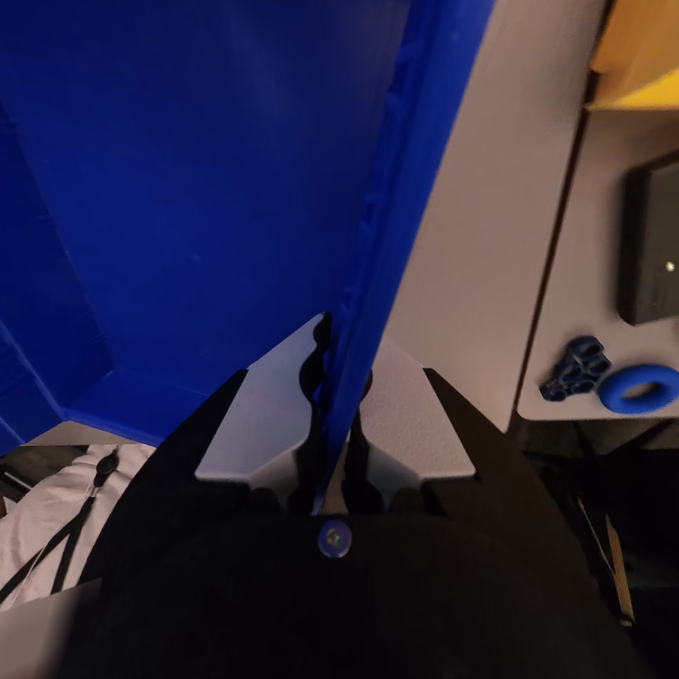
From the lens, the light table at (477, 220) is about 0.200 meters away.
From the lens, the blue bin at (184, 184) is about 0.144 meters away.
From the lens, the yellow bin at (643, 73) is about 0.127 meters away.
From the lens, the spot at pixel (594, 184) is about 0.206 meters away.
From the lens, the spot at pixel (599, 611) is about 0.045 meters away.
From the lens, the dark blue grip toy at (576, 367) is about 0.299 meters away.
